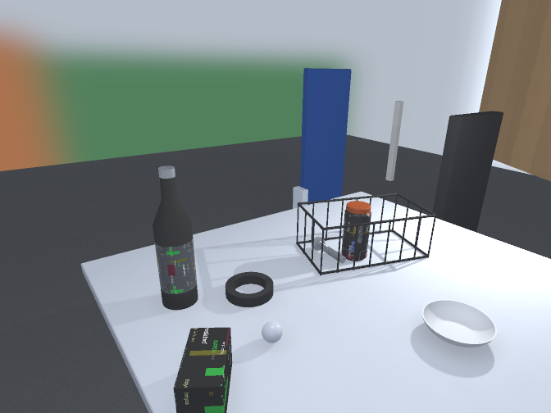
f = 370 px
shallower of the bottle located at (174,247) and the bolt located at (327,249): The bottle
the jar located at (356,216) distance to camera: 94.5 centimetres
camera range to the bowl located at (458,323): 74.4 centimetres
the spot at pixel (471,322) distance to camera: 74.0 centimetres
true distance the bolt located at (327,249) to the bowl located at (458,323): 37.3 centimetres
